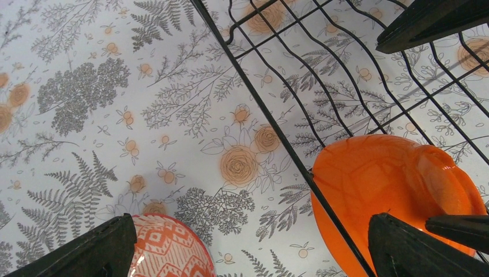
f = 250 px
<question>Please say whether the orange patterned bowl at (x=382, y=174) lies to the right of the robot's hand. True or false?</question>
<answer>True.</answer>
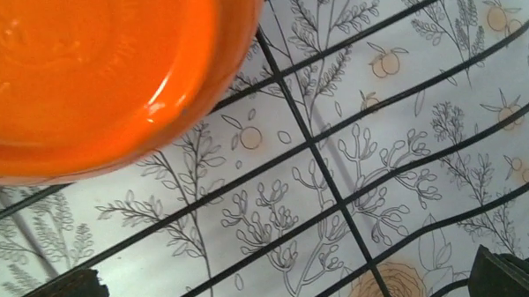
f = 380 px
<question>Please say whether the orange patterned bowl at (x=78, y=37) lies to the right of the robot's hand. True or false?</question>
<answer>False.</answer>
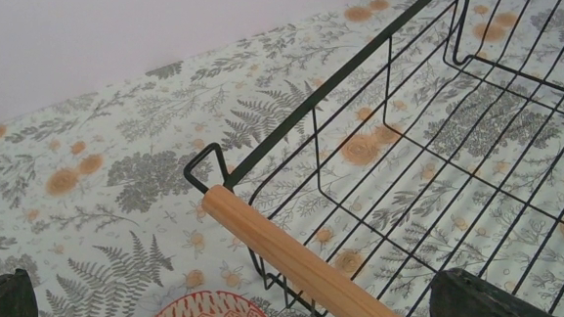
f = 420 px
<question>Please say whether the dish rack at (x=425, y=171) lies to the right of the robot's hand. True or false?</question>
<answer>True.</answer>
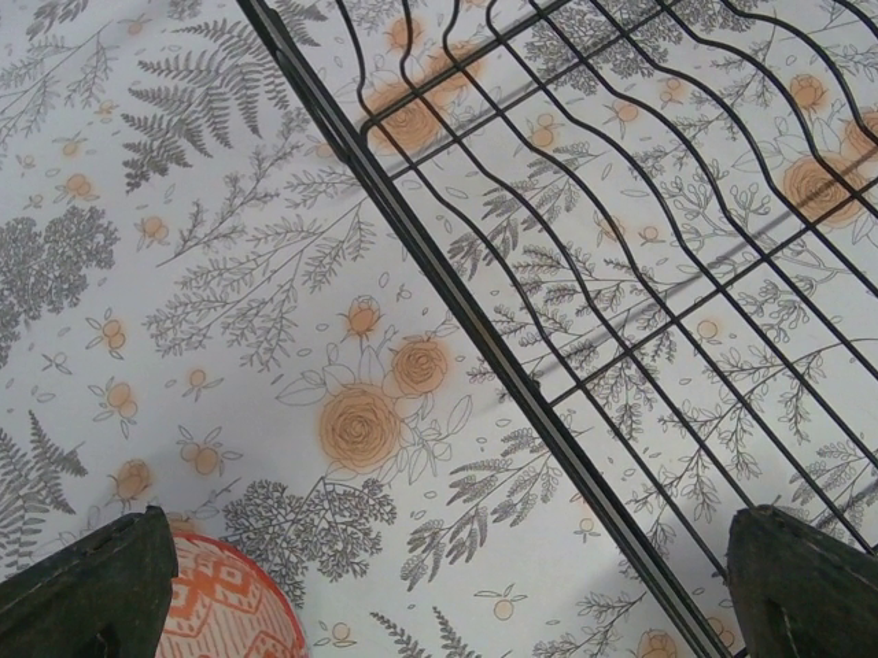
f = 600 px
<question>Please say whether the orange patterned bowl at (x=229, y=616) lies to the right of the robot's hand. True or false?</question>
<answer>False.</answer>
